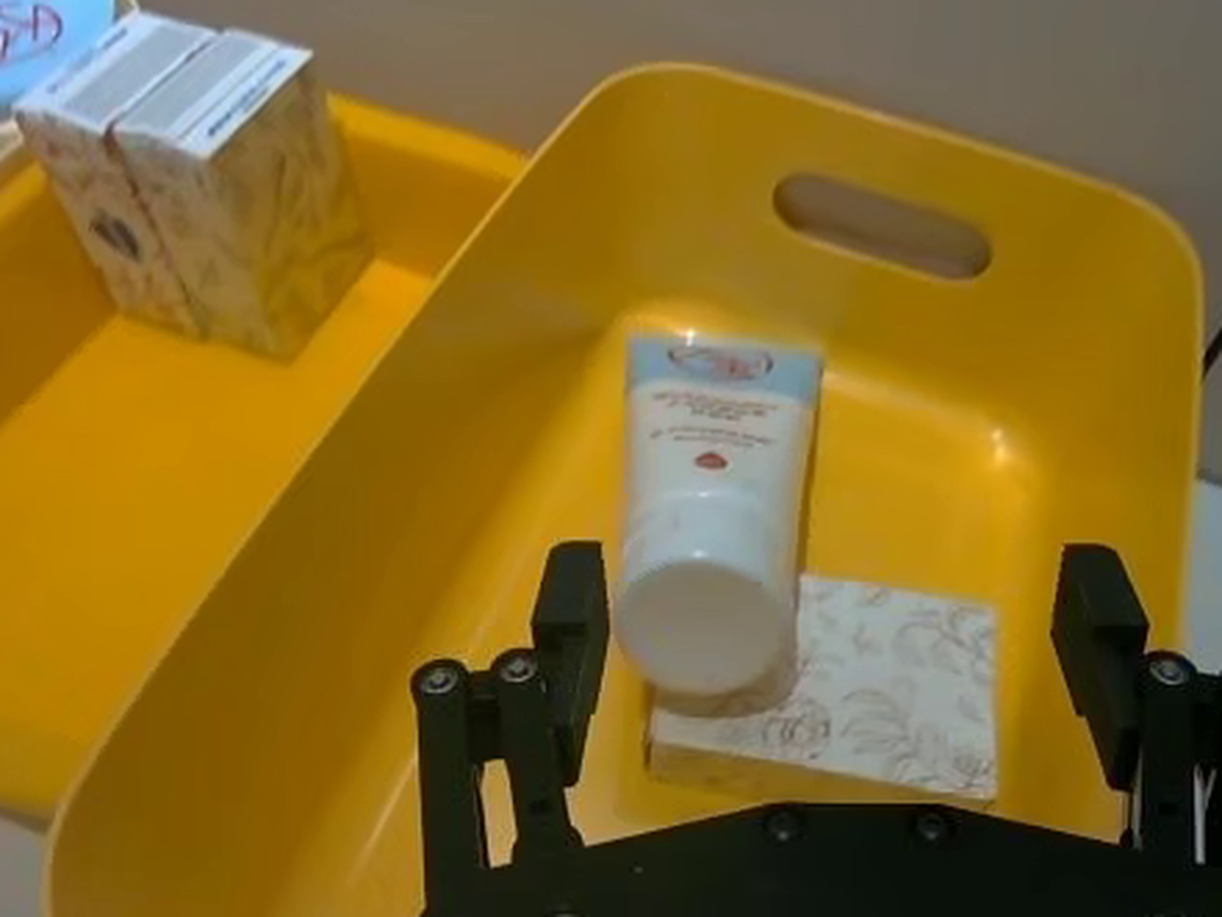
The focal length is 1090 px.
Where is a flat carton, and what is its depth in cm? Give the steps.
Location: (846, 688)
Edges: (822, 781), (840, 580)
Span in pixels = √((840 - 822)² + (781 - 580)²) = 202 px
Real span ≈ 6.2 cm
Depth = focal length × real span / span in pixels = 1090 × 6.2 / 202 = 33.5 cm
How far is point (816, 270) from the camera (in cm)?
41.2
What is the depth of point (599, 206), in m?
0.383
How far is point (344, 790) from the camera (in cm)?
30.4
